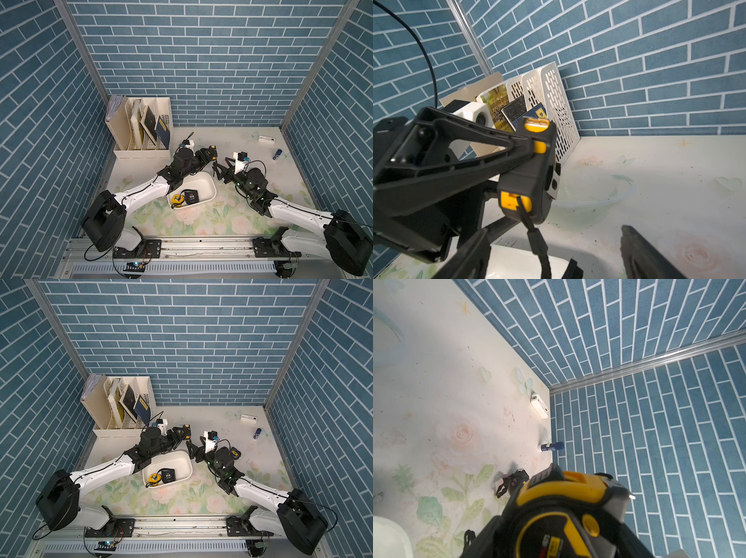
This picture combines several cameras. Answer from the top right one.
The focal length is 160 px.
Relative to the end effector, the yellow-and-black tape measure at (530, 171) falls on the left.
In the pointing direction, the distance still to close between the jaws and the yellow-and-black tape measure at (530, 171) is 3 cm.
